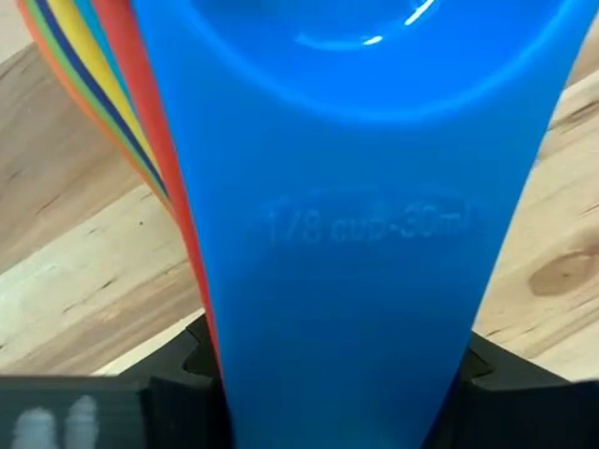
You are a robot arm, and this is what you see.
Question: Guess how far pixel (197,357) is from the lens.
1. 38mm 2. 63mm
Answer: 2.

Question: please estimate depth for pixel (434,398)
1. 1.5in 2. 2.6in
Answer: 2.

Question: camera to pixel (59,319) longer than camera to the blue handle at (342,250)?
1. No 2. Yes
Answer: 2.

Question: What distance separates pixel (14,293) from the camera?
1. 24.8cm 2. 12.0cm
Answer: 2.

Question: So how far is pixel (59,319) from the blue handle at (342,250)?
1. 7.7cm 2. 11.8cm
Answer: 2.

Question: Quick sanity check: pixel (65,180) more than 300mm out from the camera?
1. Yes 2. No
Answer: 2.

